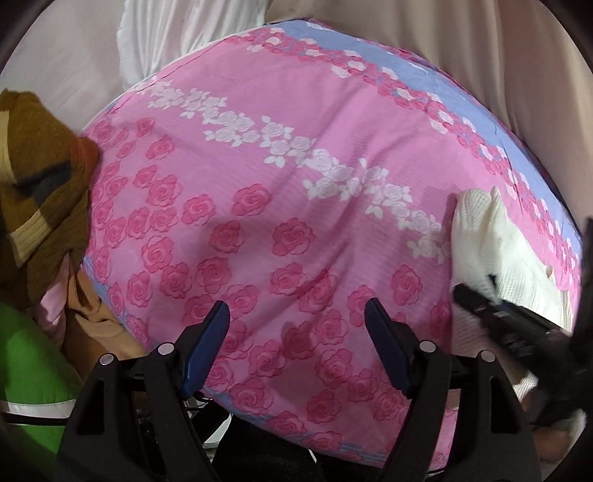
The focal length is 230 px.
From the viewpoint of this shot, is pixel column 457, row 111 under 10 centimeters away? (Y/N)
N
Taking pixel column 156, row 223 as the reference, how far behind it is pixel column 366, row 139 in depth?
5.7 centimeters
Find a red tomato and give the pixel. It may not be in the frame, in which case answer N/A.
N/A
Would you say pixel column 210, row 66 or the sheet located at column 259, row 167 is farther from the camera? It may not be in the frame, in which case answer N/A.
pixel column 210, row 66
